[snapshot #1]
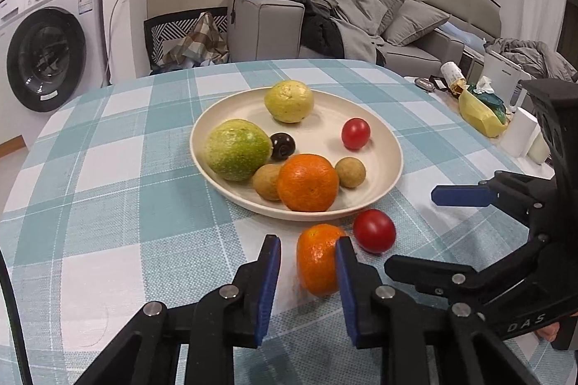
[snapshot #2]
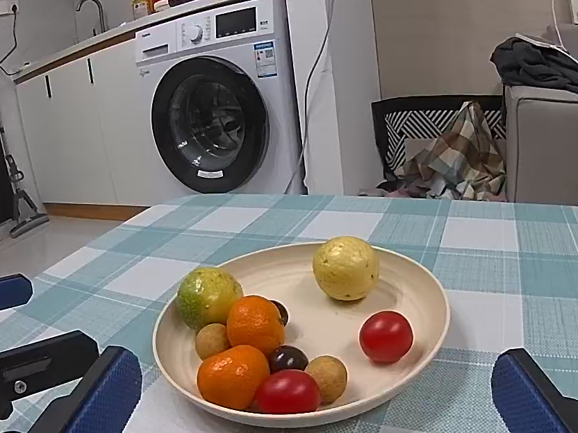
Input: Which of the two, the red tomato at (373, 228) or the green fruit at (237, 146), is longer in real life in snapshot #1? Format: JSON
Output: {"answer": "green fruit"}
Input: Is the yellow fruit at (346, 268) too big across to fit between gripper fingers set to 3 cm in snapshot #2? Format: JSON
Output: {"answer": true}
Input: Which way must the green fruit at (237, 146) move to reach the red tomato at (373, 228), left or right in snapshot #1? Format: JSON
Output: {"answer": "right"}
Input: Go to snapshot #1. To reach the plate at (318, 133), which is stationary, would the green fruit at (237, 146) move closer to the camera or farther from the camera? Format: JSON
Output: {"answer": "farther"}
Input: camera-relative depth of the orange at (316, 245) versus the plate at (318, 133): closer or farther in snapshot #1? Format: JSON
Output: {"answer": "closer"}
